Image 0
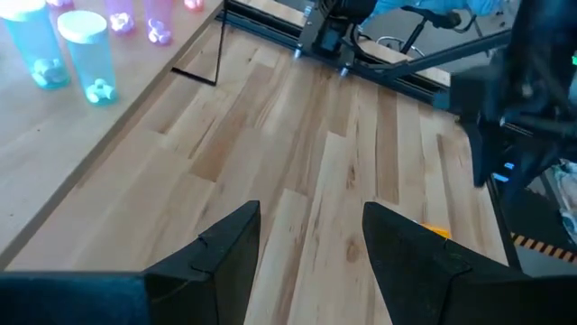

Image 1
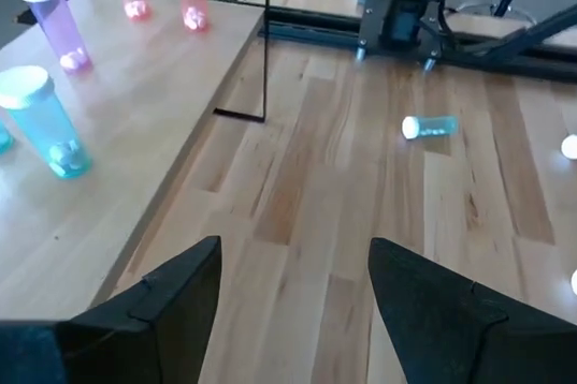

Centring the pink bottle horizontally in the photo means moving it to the right.
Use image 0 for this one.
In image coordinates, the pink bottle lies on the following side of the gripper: left.
